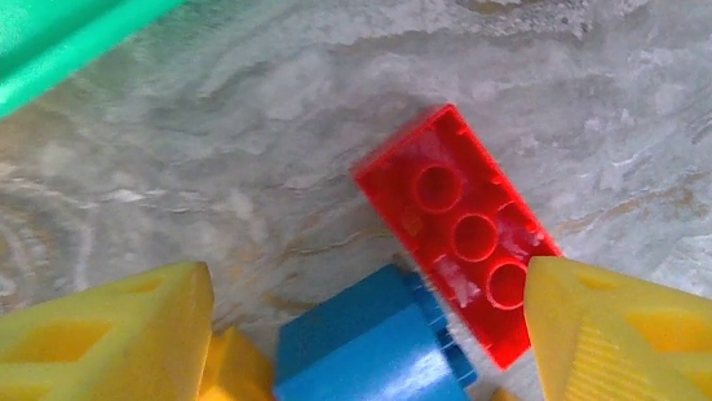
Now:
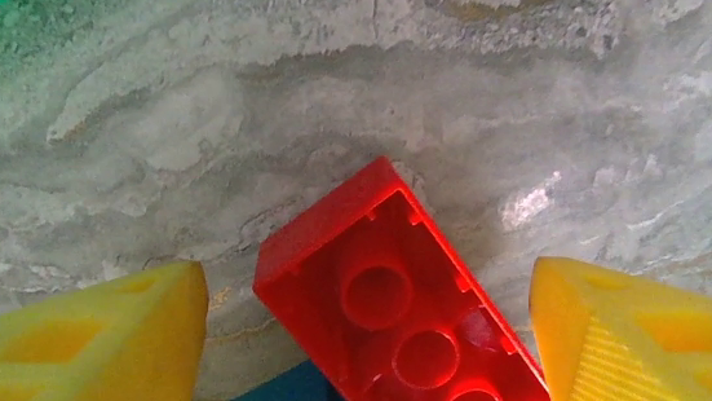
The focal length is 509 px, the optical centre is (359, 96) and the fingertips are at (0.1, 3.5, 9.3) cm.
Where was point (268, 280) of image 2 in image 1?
[365, 172]
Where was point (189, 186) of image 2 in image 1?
[294, 132]
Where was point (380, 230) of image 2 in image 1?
[439, 140]
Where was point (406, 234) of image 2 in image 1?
[456, 144]
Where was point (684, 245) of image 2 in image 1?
[657, 179]
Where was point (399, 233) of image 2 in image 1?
[452, 143]
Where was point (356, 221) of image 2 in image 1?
[422, 130]
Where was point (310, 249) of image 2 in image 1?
[392, 151]
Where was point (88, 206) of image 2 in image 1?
[223, 146]
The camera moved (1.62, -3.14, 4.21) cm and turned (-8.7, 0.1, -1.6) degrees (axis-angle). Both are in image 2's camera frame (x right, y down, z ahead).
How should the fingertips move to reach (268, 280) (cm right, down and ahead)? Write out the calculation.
Same point in image 1: (365, 172)
Lens distortion: small
Without the rotation = (365, 172) rotated by (8.7, -0.1, 1.6) degrees = (363, 94)
Disparity in y = 94 − 280 = -186 px
Pixels from centre = 94 − 96 = -2 px
Depth = (focal length × move down − pixels from centre × move ahead) / disparity = (509 × (-3.14) − (-2) × 4.21) / (-186) = (-1598.26 − (-8.42)) / (-186) = -1589.84 / (-186) = 8.5 cm
Right of the camera = (x − centre x) × depth / focal length = (268 − 359) × 8.5 / 509 = -1.5 cm
Down from the camera = (y − centre y) × depth / focal length = (280 − 96) × 8.5 / 509 = 3.1 cm
From the fingertips = (right, down, depth) − fingertips = (-1.5, 3.1, 8.5) − (0.1, 3.5, 9.3) = (-1.6, -0.4, -0.8) cm
Between the fingers? yes
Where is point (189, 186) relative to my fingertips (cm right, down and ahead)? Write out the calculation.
Same point in image 1: (294, 132)
Lens distortion: small
Without the rotation = (294, 132) rotated by (8.7, -0.1, 1.6) degrees = (293, 53)
Disparity in y = 53 − 186 = -133 px
Pixels from centre = 53 − 96 = -43 px
Depth = (focal length × move down − pixels from centre × move ahead) / disparity = (509 × (-3.14) − (-43) × 4.21) / (-133) = (-1598.26 − (-181.03)) / (-133) = -1417.23 / (-133) = 10.7 cm
Right of the camera = (x − centre x) × depth / focal length = (189 − 359) × 10.7 / 509 = -3.6 cm
Down from the camera = (y − centre y) × depth / focal length = (186 − 96) × 10.7 / 509 = 1.9 cm
From the fingertips = (right, down, depth) − fingertips = (-3.6, 1.9, 10.7) − (0.1, 3.5, 9.3) = (-3.7, -1.6, 1.4) cm
Between the fingers? no
